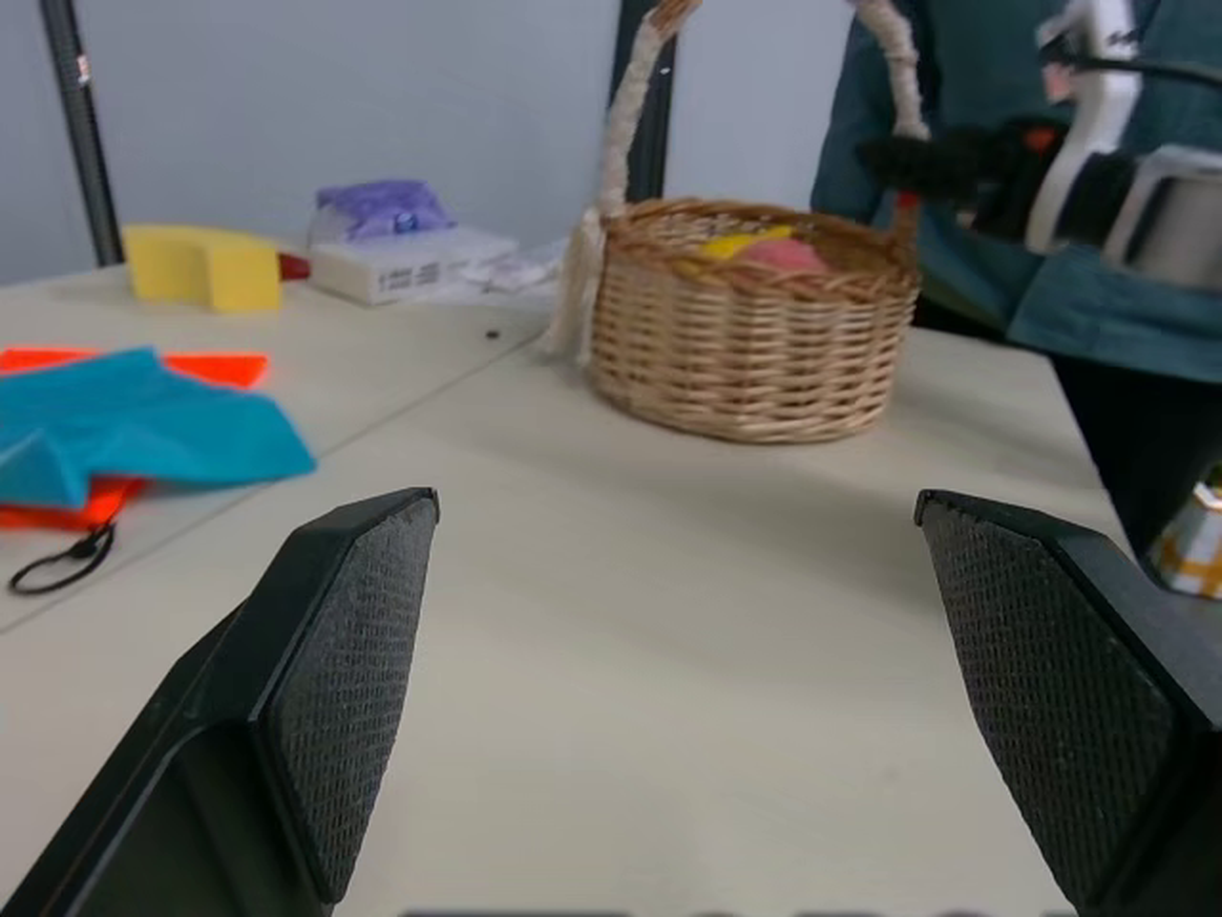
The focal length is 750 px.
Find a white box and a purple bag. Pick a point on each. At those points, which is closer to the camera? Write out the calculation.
White box: at (375, 272), depth ≈ 61.2 cm
Purple bag: at (379, 209), depth ≈ 72.5 cm
Compare the depths: 61.2 < 72.5
Closer: white box
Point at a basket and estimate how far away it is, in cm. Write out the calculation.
Position in the image: (739, 352)
Opposite edges: (603, 189), (920, 285)
Size in the image = √((920 − 603)² + (285 − 189)²) = 331 px
Real size ≈ 19.5 cm
Depth = focal length × real size ÷ size in the image = 750 × 19.5 ÷ 331 = 44.2 cm
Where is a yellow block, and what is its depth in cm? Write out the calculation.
Position in the image: (226, 272)
Opposite edges: (127, 257), (280, 279)
Size in the image = √((280 − 127)² + (279 − 257)²) = 155 px
Real size ≈ 12.0 cm
Depth = focal length × real size ÷ size in the image = 750 × 12.0 ÷ 155 = 58.1 cm
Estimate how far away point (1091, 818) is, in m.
0.07
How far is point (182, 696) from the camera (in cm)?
5.9
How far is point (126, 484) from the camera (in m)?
0.33
